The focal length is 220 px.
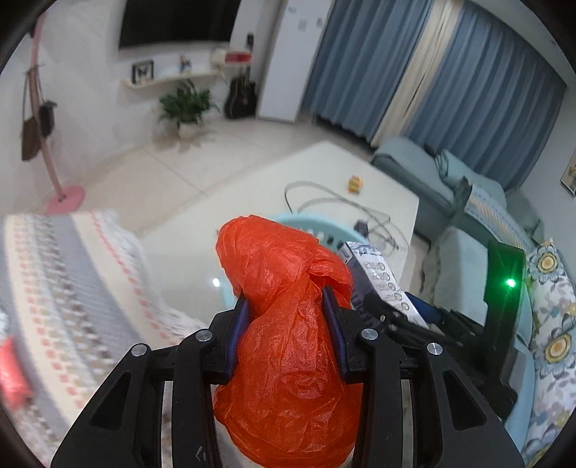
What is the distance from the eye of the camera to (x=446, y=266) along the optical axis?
38.56 inches

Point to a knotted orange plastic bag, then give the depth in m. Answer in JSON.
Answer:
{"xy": [284, 324], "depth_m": 0.087}

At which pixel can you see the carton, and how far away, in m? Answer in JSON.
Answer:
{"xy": [378, 277], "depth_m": 0.208}

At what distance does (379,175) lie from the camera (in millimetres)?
1155

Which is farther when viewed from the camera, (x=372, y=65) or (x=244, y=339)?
(x=372, y=65)

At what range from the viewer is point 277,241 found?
0.124m

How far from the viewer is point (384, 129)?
81.47 inches

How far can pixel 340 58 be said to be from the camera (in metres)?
1.845

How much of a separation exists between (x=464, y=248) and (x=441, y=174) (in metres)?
0.750

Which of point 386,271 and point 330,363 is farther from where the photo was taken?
point 386,271

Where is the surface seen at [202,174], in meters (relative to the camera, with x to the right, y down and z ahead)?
(-0.591, -0.443, 1.401)

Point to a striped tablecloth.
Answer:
[65, 288]

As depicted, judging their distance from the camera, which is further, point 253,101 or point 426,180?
point 253,101

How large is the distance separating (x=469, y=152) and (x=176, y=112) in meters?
2.804

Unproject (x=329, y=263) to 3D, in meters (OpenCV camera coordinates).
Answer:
(0.024, 0.014, 0.125)

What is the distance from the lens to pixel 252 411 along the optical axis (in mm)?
61

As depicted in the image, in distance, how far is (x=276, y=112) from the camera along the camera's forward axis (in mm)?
2224

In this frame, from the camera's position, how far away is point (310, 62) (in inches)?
69.96

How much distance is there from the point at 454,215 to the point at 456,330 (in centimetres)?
140.8

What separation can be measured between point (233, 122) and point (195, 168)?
0.989m
